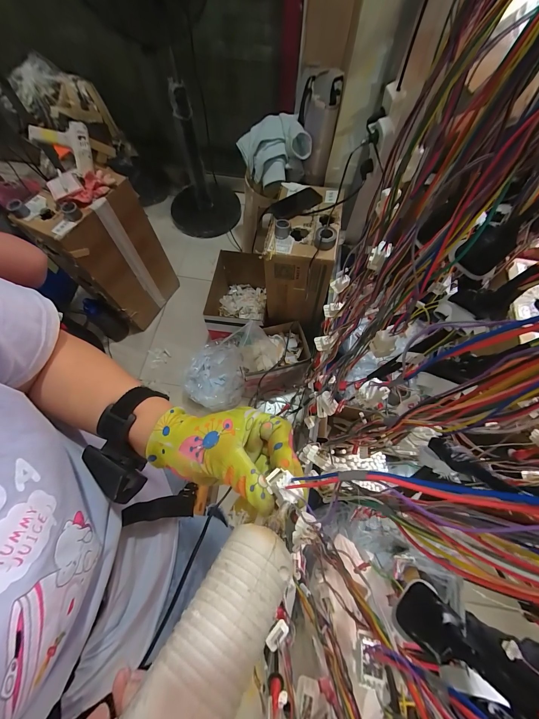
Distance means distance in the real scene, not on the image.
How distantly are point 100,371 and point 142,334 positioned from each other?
3.820 ft

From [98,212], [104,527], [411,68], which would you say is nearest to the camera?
[104,527]

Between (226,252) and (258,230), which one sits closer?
(226,252)

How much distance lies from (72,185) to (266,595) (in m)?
1.218

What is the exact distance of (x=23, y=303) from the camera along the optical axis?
0.802ft

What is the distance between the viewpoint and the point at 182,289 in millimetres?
1456

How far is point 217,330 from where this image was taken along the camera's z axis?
3.792 ft

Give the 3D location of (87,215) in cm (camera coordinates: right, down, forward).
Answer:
(-57.9, -45.6, 85.4)

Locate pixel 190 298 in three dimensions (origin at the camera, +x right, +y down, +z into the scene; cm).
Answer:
(-42.9, -32.9, 145.8)

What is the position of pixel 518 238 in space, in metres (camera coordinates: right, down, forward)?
(0.238, -0.115, 0.257)

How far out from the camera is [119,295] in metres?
1.082

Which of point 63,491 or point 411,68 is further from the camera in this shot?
point 411,68

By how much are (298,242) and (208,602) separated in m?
0.849

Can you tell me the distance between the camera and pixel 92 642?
259mm

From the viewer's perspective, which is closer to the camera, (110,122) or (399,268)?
(399,268)

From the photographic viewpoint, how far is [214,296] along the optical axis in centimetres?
129.7

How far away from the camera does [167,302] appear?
56.64 inches

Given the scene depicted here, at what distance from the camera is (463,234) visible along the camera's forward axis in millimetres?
268

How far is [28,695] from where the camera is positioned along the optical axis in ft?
0.534

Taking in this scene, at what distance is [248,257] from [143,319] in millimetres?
580

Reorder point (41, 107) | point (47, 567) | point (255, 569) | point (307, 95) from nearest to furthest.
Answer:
point (255, 569), point (47, 567), point (307, 95), point (41, 107)

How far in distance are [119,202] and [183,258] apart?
591 millimetres

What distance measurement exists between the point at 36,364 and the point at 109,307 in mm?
1087
